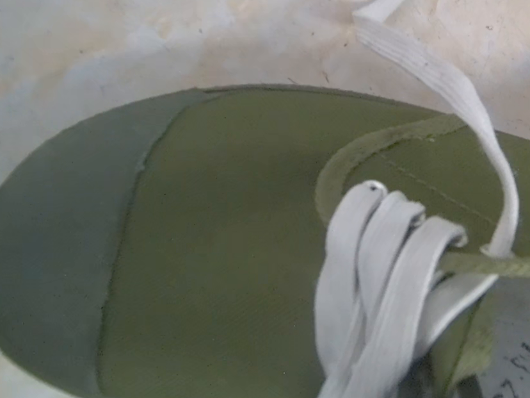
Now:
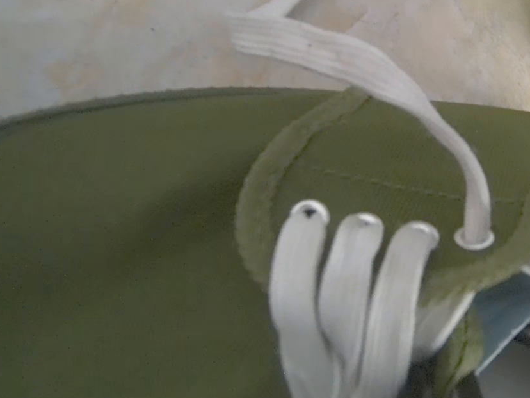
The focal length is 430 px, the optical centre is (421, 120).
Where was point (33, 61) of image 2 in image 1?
out of view
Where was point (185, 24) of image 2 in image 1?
out of view
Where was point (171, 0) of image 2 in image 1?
out of view
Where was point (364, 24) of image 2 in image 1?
out of view
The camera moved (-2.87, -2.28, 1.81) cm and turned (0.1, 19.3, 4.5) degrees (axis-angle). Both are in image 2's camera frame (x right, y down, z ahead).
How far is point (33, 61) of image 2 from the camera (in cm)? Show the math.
Same point in image 1: out of view, so can't triangulate
Depth by eye: about 11.3 cm
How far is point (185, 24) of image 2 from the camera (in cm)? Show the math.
Same point in image 1: out of view, so can't triangulate
Depth by eye: about 13.4 cm
